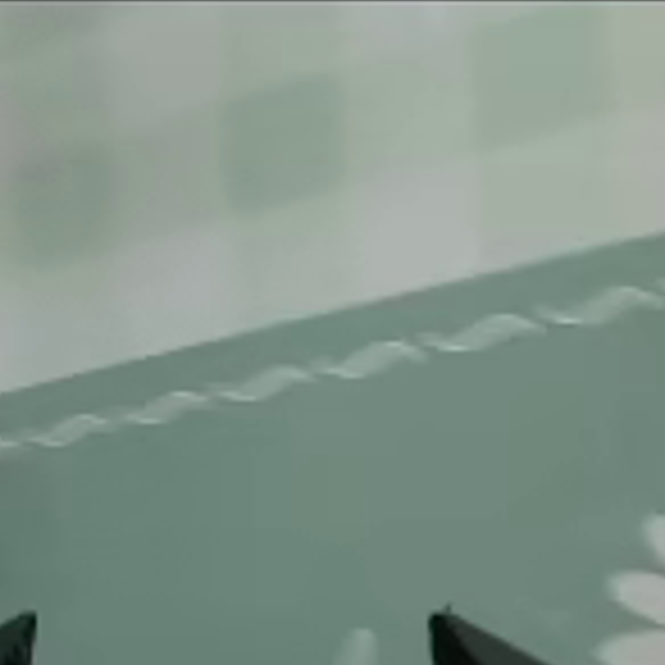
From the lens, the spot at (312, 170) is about 0.355 m away.
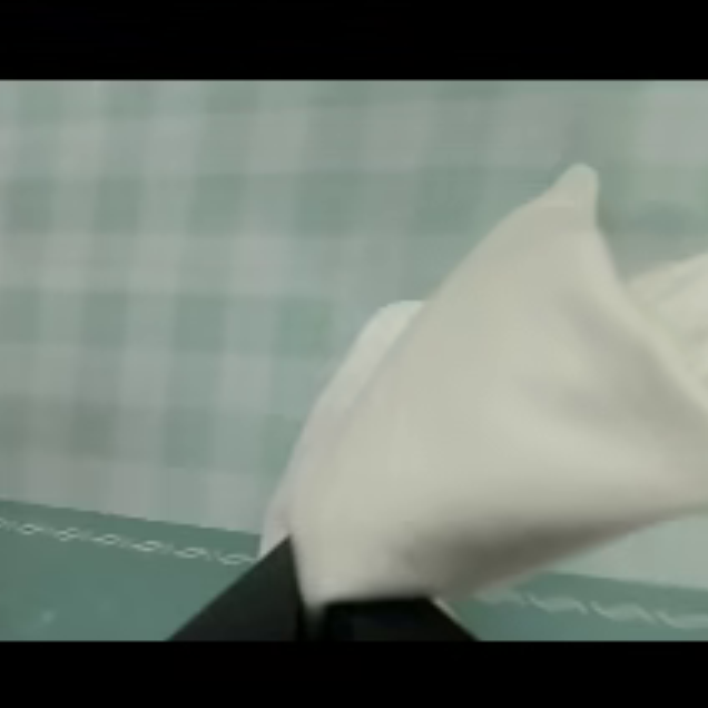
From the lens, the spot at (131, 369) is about 0.534 m away.
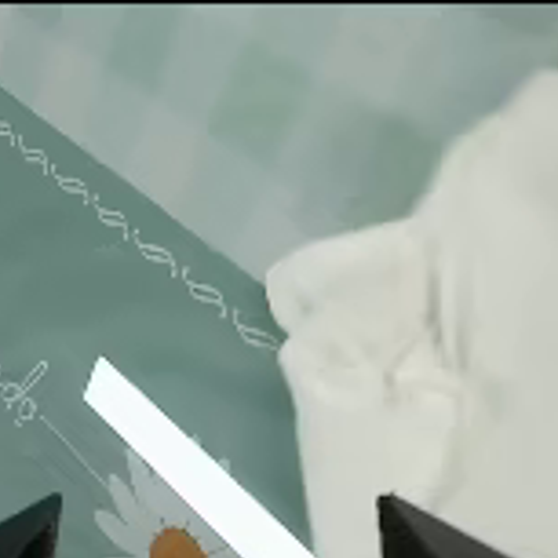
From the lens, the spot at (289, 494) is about 0.319 m away.
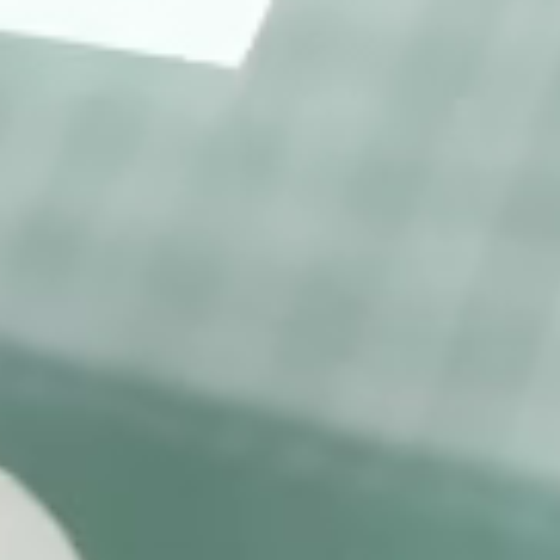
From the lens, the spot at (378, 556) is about 0.608 m away.
